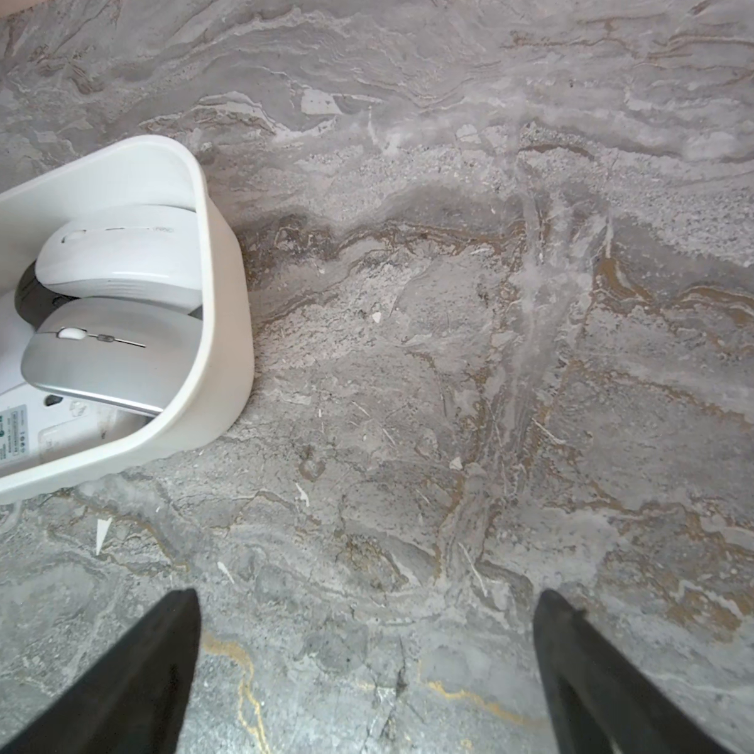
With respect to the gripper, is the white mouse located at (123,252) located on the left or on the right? left
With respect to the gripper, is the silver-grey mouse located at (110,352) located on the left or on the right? left
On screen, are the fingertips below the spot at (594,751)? no
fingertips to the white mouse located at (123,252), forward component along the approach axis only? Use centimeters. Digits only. 17.8
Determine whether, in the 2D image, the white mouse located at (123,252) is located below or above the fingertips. above
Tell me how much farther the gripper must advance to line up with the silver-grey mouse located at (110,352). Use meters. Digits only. 0.134
